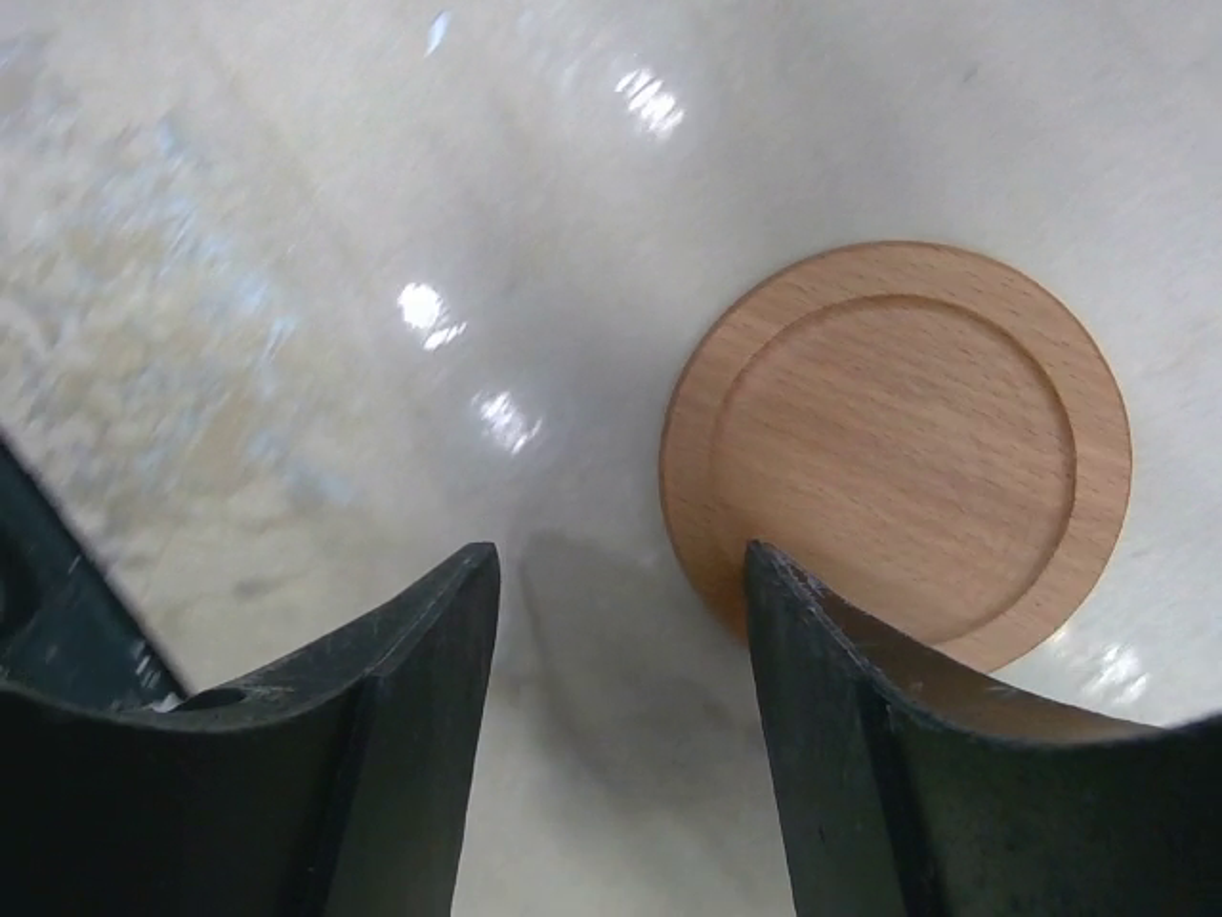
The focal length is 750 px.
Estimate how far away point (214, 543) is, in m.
0.176
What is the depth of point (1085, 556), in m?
0.141
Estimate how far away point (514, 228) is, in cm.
16.2
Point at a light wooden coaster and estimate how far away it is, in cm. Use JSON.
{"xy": [898, 415], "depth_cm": 14.5}
